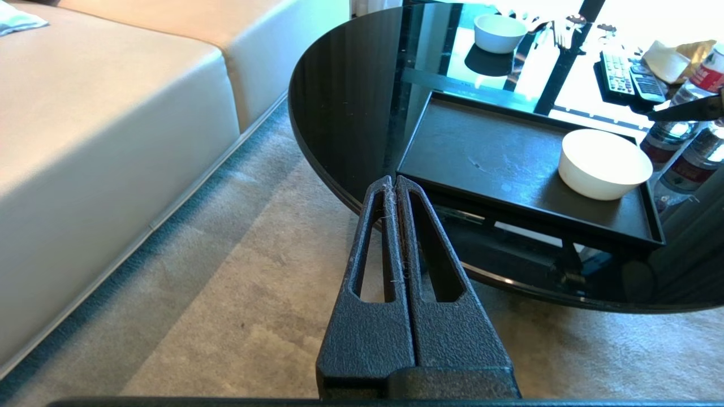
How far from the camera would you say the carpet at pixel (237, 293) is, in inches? Somewhere near 34.7 in.
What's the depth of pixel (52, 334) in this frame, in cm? Estimated at 79.4 cm.
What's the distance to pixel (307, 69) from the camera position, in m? Somewhere near 0.737 m.
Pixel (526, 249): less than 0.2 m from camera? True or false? False
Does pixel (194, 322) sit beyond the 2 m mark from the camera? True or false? False
